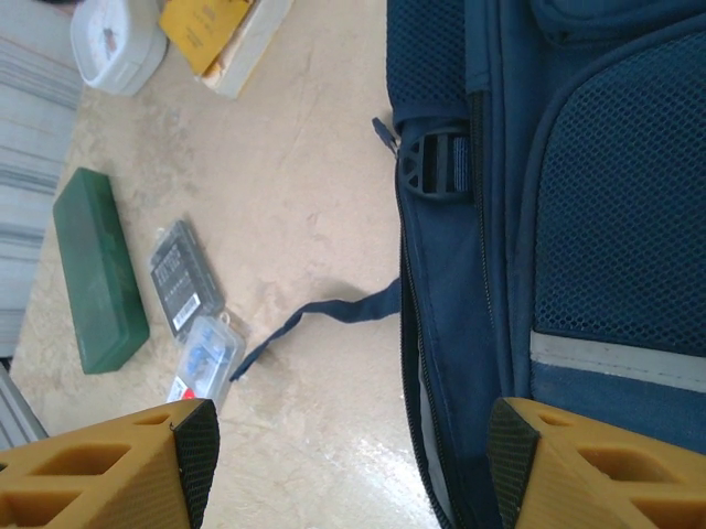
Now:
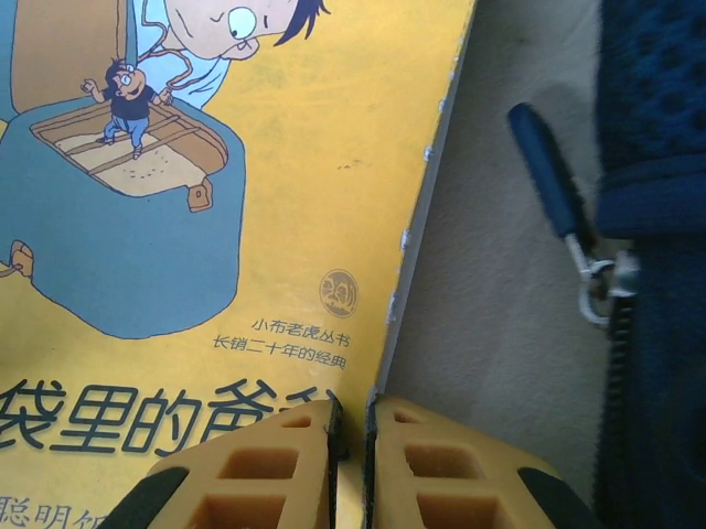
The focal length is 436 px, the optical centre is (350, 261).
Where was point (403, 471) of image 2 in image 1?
on the gripper
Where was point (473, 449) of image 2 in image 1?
on the gripper
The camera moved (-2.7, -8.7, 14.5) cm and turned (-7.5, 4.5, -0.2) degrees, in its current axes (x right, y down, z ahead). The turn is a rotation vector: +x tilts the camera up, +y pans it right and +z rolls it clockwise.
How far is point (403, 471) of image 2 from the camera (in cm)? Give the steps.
In image 1: it moves with the camera, so can't triangulate
Depth by eye ≈ 6.2 cm
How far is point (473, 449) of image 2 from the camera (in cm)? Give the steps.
In image 1: it moves with the camera, so can't triangulate
Depth by eye ≈ 6.9 cm
